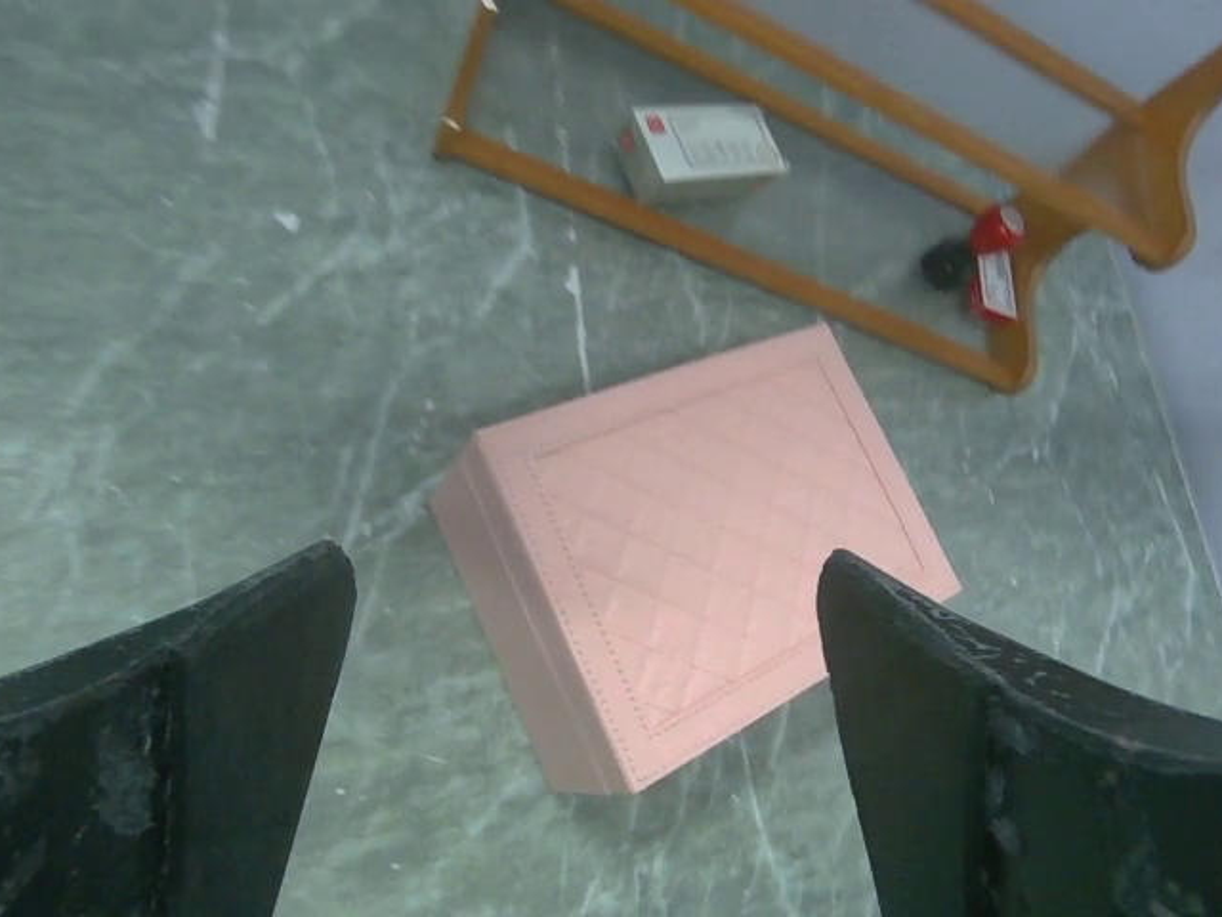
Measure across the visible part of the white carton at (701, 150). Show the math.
Actual span ≈ 6.4 cm
Opposite edges: (699, 106), (704, 199)
Span in the image = √((704 - 699)² + (199 - 106)²) = 93 px
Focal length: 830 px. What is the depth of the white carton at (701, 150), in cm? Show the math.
Depth = focal length × actual span / span in the image = 830 × 6.4 / 93 = 57.1 cm
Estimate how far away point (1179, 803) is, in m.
0.05
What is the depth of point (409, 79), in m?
0.55
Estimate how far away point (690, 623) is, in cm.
37.9
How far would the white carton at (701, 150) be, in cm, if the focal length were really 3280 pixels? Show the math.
Depth = focal length × actual span / span in the image = 3280 × 6.4 / 93 = 225.7 cm
